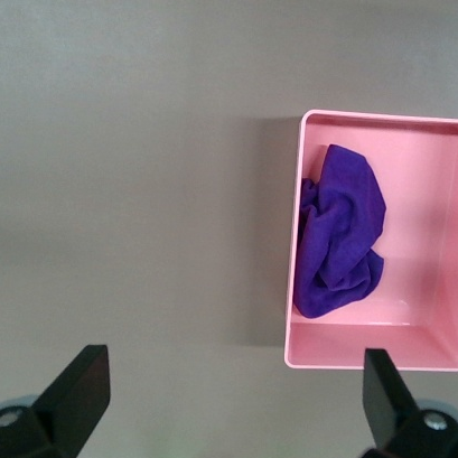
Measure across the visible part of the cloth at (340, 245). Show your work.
True span ≈ 22.3 cm
Endpoints: (336, 307), (347, 149)
Apparent span = sqrt((347 - 336)^2 + (307 - 149)^2) = 158 px
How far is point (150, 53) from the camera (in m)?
0.548
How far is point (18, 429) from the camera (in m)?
0.101
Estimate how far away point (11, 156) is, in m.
0.567
